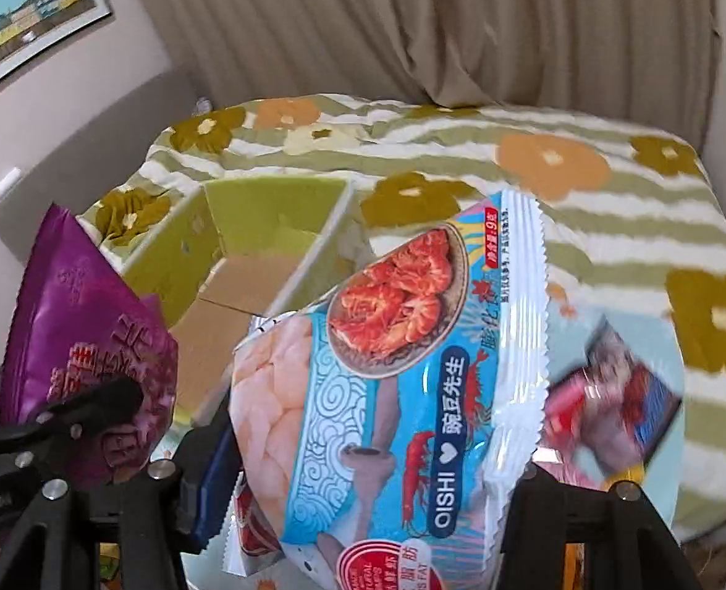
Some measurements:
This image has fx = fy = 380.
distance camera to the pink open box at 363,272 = No pink open box visible
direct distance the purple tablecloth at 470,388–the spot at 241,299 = No purple tablecloth visible
the spot at 469,36 distance from the spot at 482,129 = 0.389 m
